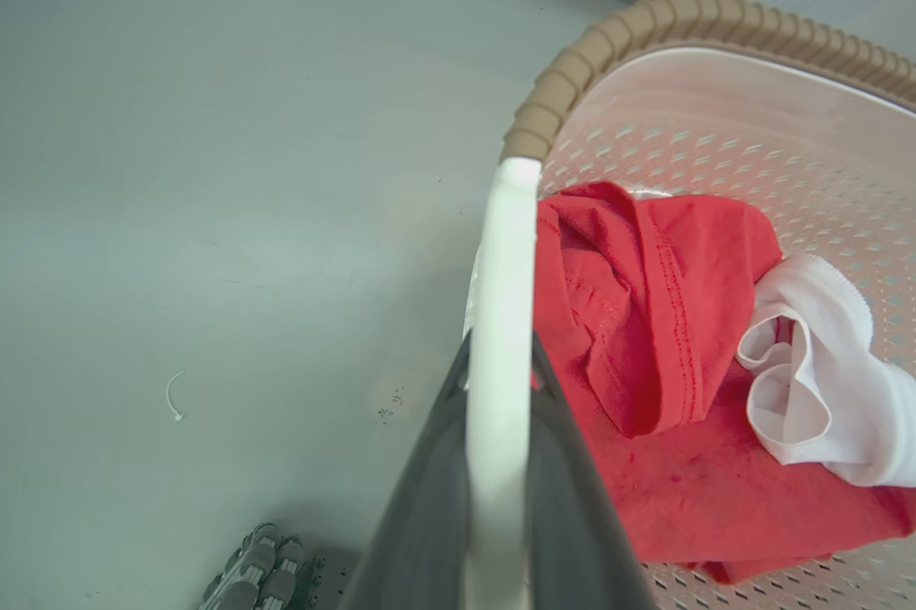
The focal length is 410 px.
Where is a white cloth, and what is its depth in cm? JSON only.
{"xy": [818, 380], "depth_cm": 18.3}
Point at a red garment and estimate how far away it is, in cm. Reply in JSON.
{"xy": [657, 339], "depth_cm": 16.6}
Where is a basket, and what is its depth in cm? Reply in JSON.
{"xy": [801, 160], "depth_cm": 18.5}
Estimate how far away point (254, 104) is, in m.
0.32
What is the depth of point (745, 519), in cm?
17.7
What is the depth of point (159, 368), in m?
0.32
